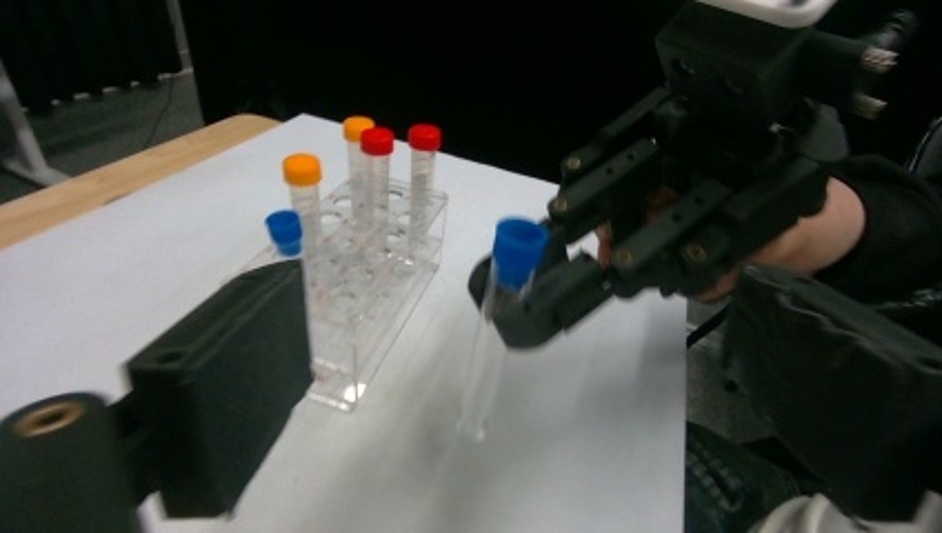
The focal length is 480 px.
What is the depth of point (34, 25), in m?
1.774
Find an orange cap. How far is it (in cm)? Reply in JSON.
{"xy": [303, 163], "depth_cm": 27.5}
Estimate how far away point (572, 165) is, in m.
0.195
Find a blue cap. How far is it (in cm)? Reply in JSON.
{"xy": [520, 238], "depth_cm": 15.6}
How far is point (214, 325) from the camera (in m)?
0.072
